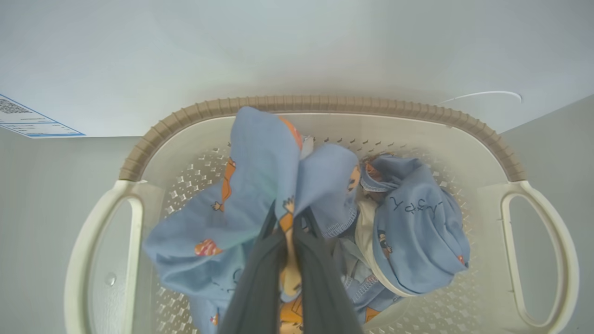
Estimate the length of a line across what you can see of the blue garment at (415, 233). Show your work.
True size: about 12.0 cm
Edges: (414, 158), (416, 295)
Apparent size = sqrt((416 - 414)^2 + (295 - 158)^2) = 137 px
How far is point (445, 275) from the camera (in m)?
0.176
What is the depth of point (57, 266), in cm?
25.8
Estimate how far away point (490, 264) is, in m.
0.190
